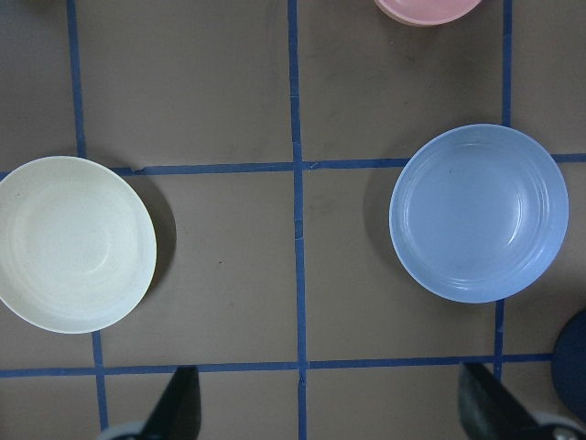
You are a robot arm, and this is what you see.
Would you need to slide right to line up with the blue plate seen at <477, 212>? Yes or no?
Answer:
yes
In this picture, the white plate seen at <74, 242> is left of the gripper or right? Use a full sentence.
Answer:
From the hand's current position, the white plate seen at <74, 242> is to the left.
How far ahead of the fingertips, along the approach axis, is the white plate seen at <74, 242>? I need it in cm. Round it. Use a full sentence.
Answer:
Only counting the approach direction, the white plate seen at <74, 242> is forward of the fingertip plane by 34 cm.
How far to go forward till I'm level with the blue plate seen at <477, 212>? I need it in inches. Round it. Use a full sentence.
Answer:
Along the gripper's pointing direction, the blue plate seen at <477, 212> lies ahead of the fingertips by 13 in.
